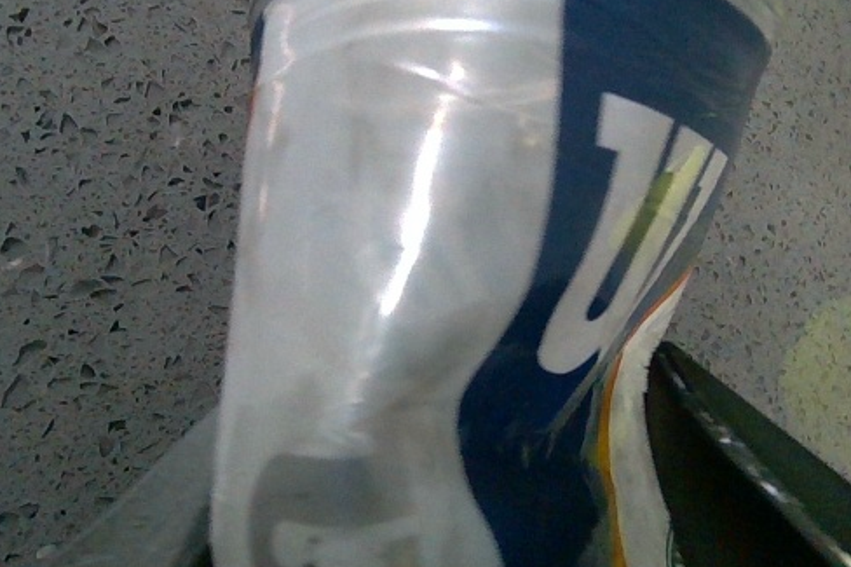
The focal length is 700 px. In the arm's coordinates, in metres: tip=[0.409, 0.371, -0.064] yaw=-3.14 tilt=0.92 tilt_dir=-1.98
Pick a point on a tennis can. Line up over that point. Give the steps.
Tennis can: at (461, 267)
Where the gripper would land: (463, 359)
Error right in the image: about -0.019 m
Error up in the image: about 0.006 m
Image right, in the arm's axes = (cos(yaw), sin(yaw)) = (cos(-3.14), sin(-3.14)) = (-1.000, -0.002)
Image up, in the arm's axes = (-sin(yaw), cos(yaw)) = (0.002, -1.000)
Move = error right * image right + error up * image up = -0.019 * (-1.000, -0.002) + 0.006 * (0.002, -1.000) = (0.019, -0.006) m
Goal = tip + move = (0.409, 0.371) + (0.019, -0.006) = (0.428, 0.365) m
Length of the move = sqrt(0.019^2 + (-0.006)^2) = 0.01992 m
Lined up before the move (within 0.02 m)? 0.01992 < 0.02, so yes
